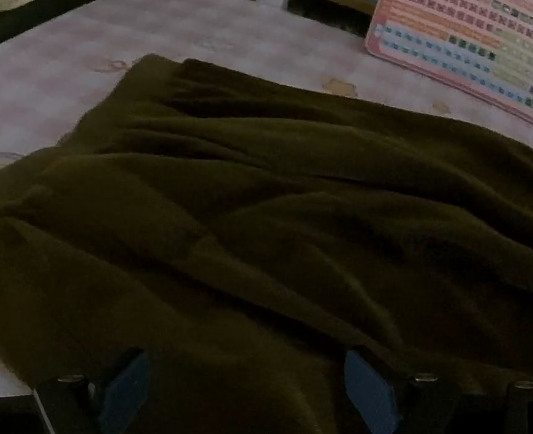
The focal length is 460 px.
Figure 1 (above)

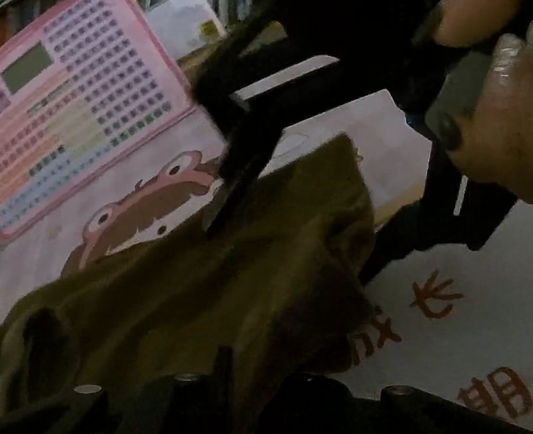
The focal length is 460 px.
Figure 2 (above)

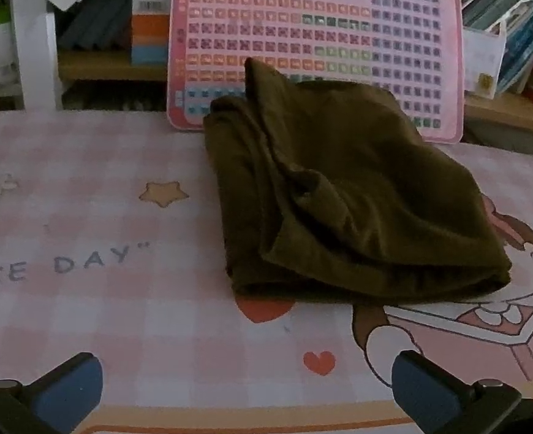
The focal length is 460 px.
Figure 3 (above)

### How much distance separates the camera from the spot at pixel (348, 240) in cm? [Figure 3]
approx. 23.7 cm

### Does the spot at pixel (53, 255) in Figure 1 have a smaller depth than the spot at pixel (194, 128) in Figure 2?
yes

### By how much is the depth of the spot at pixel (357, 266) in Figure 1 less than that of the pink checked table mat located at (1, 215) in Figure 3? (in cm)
5.6 cm

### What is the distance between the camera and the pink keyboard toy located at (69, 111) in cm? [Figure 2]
approx. 50.1 cm

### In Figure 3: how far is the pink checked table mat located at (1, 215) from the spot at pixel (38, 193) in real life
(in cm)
approx. 3.5 cm

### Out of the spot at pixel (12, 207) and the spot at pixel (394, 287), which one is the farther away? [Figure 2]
the spot at pixel (12, 207)

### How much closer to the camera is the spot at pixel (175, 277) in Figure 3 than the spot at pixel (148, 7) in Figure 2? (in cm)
26.4 cm

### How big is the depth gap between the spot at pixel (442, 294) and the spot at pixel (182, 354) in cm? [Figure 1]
approx. 5.2 cm

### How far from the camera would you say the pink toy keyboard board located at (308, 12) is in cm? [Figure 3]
approx. 41.8 cm

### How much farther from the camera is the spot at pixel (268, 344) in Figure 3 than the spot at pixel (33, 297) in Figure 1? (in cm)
4.1 cm

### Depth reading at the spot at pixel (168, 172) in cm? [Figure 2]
approx. 43.6 cm

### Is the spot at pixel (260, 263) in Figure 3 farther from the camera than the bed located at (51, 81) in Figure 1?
no

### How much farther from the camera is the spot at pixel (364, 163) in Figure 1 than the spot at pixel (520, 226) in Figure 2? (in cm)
5.3 cm

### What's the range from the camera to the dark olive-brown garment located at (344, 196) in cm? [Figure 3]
approx. 25.6 cm

